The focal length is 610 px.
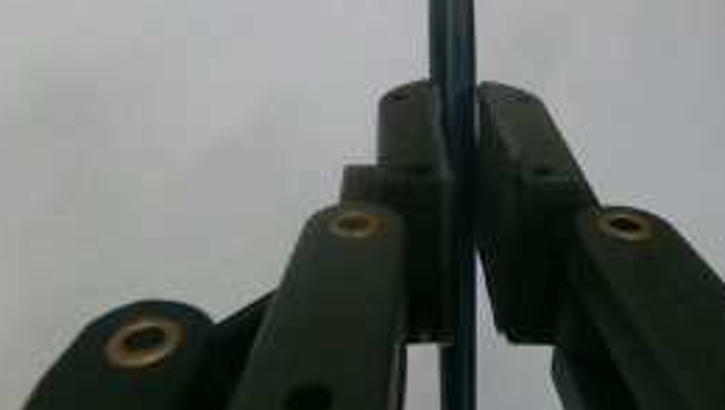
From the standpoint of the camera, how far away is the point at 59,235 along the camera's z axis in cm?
18.4

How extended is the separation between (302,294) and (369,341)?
10 millimetres

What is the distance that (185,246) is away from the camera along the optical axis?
18.6 cm

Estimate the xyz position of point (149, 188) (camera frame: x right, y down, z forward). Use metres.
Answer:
(-0.065, -0.005, 0.193)

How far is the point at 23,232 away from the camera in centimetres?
18.3

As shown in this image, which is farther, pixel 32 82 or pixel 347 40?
pixel 347 40

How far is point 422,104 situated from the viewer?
0.312 ft

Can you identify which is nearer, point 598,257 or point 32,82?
point 598,257

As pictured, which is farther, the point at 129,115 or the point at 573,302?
the point at 129,115

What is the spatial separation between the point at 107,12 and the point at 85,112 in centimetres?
4.2

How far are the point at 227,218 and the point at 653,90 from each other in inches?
6.80

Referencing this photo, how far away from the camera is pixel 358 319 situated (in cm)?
6.1

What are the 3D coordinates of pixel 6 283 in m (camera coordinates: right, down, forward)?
(-0.097, 0.021, 0.177)

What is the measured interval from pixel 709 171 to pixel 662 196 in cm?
2.6

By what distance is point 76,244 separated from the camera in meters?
0.18

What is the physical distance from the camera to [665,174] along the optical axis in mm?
217

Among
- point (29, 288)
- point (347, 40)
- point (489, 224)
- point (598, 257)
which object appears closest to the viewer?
point (598, 257)

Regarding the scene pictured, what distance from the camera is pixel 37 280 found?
0.18m

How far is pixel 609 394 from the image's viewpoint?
69 millimetres

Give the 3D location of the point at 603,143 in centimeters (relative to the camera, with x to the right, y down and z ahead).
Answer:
(9.1, -2.3, 22.0)

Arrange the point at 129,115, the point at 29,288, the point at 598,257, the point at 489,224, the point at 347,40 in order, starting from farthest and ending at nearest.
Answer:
the point at 347,40 → the point at 129,115 → the point at 29,288 → the point at 489,224 → the point at 598,257

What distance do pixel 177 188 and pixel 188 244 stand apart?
1.9 cm
